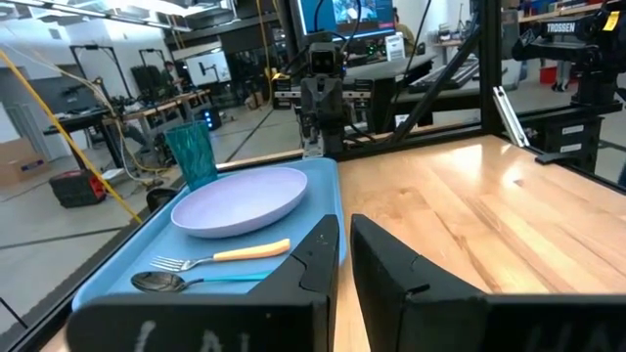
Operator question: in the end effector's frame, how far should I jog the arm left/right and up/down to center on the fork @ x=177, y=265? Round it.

0.21 m to the left; 0.22 m down

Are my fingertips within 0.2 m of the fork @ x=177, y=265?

no

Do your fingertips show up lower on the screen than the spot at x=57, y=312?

no

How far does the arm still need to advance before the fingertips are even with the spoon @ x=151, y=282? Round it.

0.23 m

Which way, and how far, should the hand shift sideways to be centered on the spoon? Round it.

0.22 m to the left

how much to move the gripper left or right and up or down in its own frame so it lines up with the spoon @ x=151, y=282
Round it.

0.22 m to the left; 0.20 m down

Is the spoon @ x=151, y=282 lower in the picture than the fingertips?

yes

